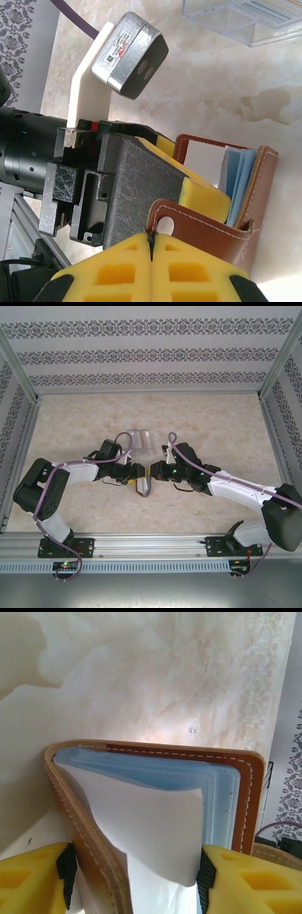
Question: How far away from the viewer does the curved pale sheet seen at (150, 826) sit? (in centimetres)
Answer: 8.5 cm

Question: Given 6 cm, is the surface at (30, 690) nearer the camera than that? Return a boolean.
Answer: false

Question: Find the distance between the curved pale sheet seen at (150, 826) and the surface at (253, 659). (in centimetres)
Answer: 31.1 cm

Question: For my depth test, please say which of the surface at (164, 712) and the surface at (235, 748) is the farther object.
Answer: the surface at (235, 748)

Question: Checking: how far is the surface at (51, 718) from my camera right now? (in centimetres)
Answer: 9.8 cm

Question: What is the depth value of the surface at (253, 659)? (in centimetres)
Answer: 32.2 cm

